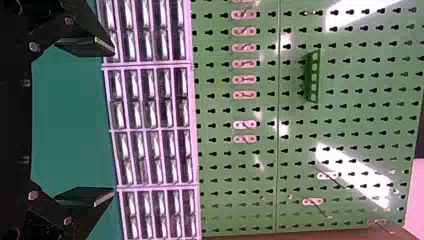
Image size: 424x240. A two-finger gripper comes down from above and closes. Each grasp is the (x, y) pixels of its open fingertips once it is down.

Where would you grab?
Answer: [[146, 113], [160, 112]]

